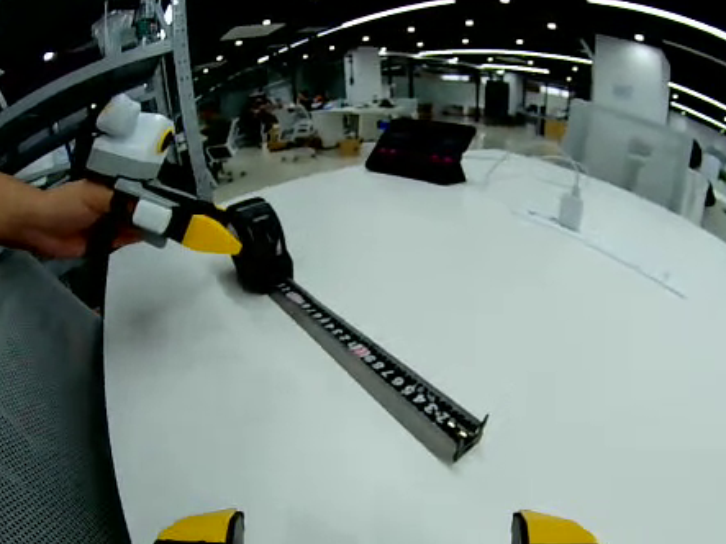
[request] How much farther away does point x=308, y=251 sit than point x=202, y=313 (metres)?
[reply] 0.089 m.
[request] Tell me how far into the scene point x=513, y=320 sits, measured from the camera. I need it in metres.
[reply] 0.264 m.
[request] Distance from camera: which is greater, point x=566, y=92 or point x=364, y=207?
[reply] Point x=566, y=92.
[request] please estimate depth for point x=559, y=77
I need it in metres.
[reply] 4.227 m.
